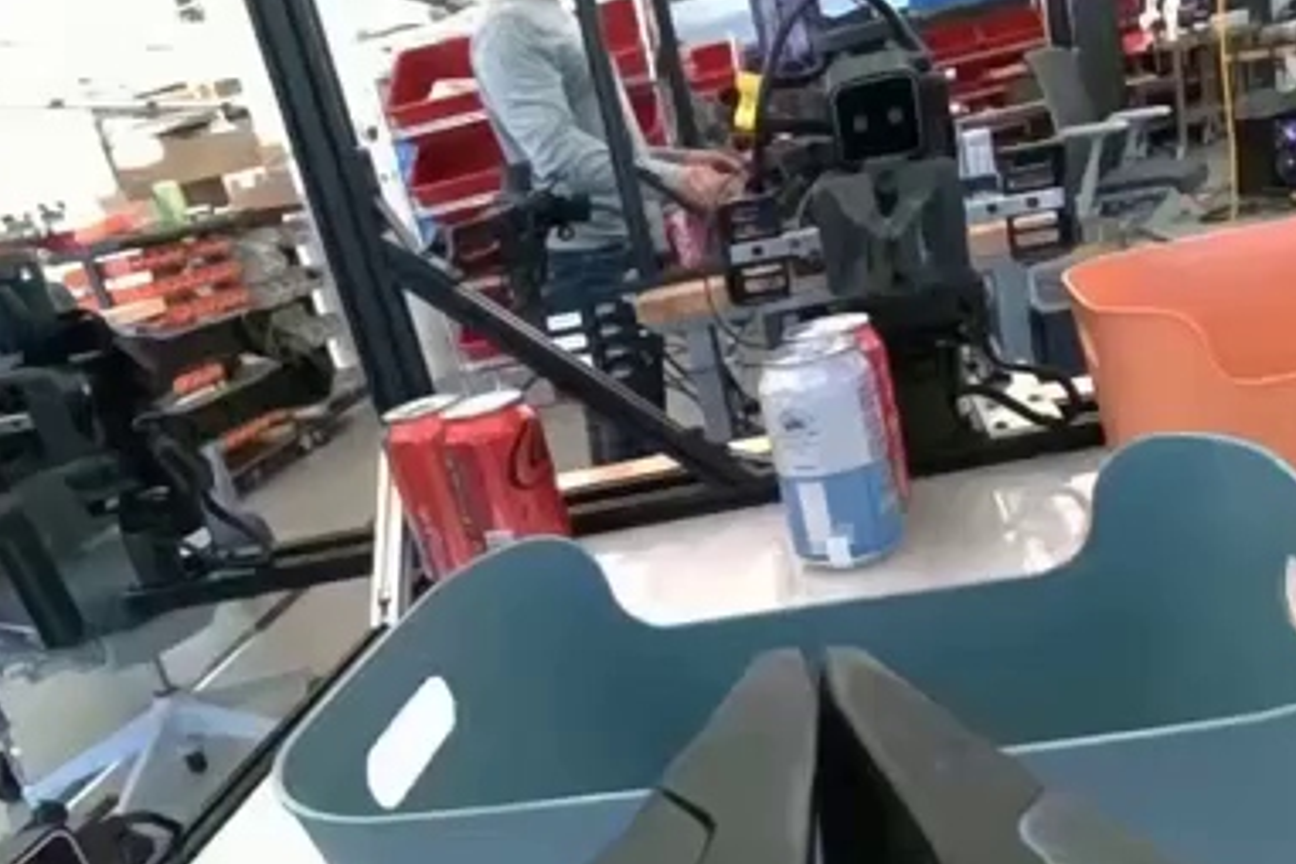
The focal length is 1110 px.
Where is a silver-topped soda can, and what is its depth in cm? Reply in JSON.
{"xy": [821, 406], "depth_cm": 60.6}
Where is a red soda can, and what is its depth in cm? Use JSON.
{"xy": [501, 474], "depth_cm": 70.9}
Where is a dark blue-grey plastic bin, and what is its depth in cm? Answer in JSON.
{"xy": [1131, 665], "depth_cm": 39.2}
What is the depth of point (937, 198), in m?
0.54
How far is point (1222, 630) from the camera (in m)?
0.36
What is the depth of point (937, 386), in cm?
73.7
